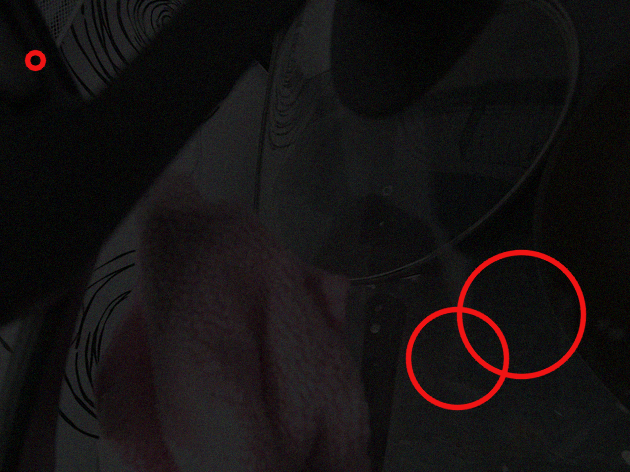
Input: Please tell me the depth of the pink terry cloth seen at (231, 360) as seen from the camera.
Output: Somewhere near 79 mm.
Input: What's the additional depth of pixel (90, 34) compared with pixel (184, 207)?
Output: Looks like 469 mm.
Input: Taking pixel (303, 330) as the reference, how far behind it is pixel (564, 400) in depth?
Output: Around 212 mm, I think.
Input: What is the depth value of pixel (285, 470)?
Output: I'd estimate 77 mm.
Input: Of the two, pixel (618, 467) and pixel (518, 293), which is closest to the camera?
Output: Pixel (618, 467), it seems.
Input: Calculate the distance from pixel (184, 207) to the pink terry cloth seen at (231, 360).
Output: Looks like 39 mm.
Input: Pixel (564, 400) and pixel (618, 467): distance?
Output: Around 45 mm, point to point.
